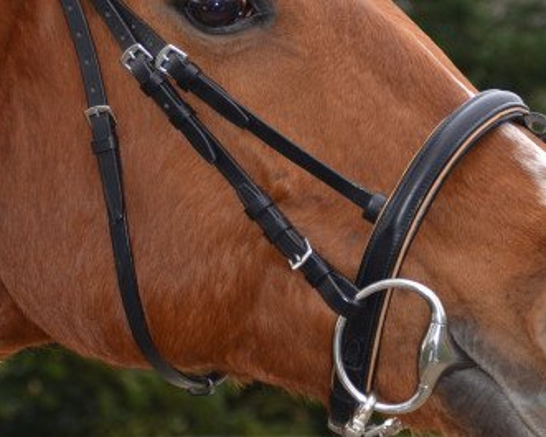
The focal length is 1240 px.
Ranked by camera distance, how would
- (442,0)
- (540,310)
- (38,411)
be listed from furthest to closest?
(442,0) > (38,411) > (540,310)

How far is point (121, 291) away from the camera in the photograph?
2.56m

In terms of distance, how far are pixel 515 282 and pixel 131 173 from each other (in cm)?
82

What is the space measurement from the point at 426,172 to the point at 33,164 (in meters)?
0.83

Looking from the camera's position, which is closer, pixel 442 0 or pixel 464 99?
pixel 464 99

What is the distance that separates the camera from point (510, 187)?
7.76 ft

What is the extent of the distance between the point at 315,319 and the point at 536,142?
56 cm

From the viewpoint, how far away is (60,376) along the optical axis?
37.5 feet

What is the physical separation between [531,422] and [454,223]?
1.32 ft

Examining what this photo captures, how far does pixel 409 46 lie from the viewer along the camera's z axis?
2521 millimetres

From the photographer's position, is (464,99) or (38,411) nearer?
(464,99)

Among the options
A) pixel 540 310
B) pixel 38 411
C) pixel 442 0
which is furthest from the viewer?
pixel 442 0

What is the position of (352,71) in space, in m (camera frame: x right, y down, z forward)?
(0.16, -0.29, 2.49)

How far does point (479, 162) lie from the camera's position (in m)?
2.40

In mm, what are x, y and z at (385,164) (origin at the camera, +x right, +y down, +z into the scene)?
(222, -108, 2459)

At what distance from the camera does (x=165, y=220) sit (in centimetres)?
257

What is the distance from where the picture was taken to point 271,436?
12313 millimetres

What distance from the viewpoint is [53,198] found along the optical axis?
8.55 feet

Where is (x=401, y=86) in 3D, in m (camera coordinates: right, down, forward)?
(0.26, -0.26, 2.48)

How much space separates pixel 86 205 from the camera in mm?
2599

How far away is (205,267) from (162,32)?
0.50 metres

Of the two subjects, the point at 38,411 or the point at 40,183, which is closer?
the point at 40,183

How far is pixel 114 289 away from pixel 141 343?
125 millimetres
